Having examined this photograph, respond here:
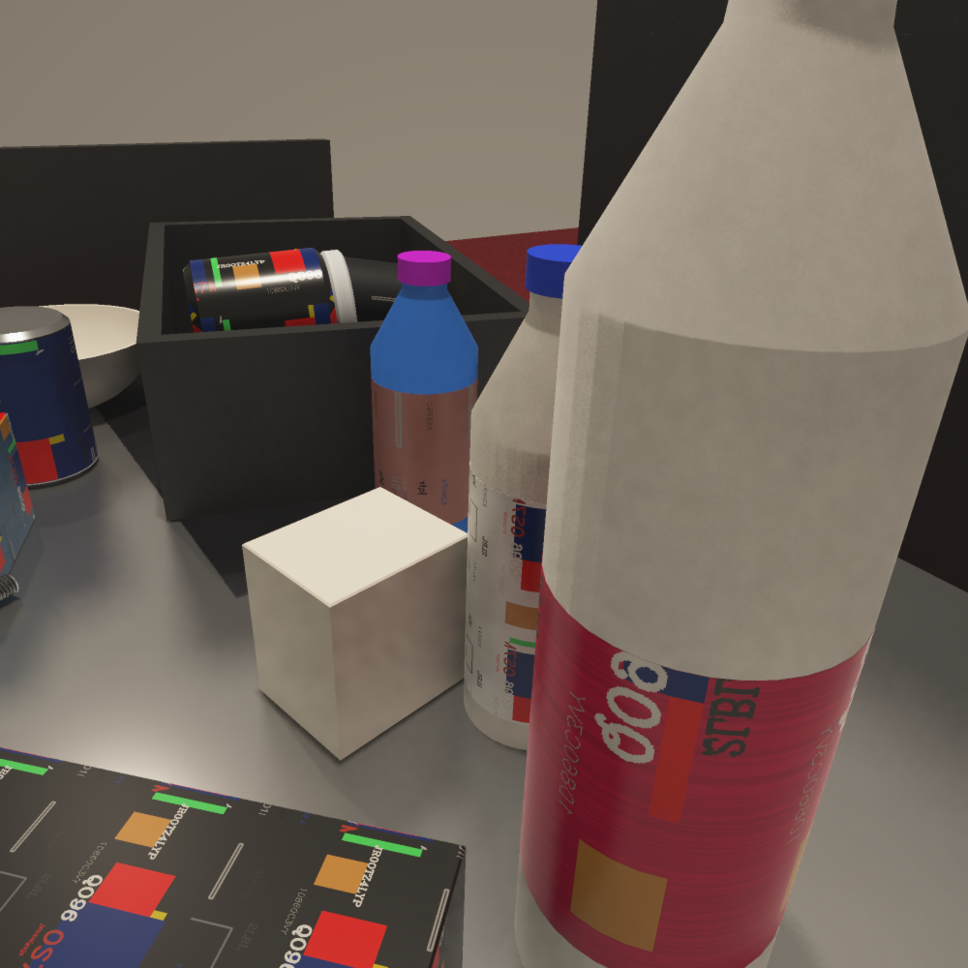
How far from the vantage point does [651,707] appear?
0.194 meters

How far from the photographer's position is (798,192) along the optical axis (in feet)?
0.487

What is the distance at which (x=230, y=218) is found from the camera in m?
1.054

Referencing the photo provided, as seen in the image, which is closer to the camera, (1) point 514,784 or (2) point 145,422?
(1) point 514,784

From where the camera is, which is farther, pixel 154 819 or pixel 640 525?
pixel 154 819

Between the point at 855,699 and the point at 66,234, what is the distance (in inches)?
37.70

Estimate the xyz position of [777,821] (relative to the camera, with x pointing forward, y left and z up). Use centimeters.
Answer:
(21.1, -7.6, -8.7)

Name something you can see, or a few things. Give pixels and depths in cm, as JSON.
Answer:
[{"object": "box", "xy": [358, 616], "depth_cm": 33.5}]

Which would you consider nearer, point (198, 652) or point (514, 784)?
point (514, 784)

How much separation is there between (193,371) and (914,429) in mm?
426

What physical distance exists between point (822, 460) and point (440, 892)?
0.160 m

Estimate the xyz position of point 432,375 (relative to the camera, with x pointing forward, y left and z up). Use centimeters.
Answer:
(45.9, 2.9, 6.1)

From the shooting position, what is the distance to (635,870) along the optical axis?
219 millimetres

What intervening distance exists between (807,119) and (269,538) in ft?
0.915

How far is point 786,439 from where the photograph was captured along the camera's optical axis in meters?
0.157

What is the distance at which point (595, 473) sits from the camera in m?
0.181

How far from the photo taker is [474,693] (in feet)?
1.226

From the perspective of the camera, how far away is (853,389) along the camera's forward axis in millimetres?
152
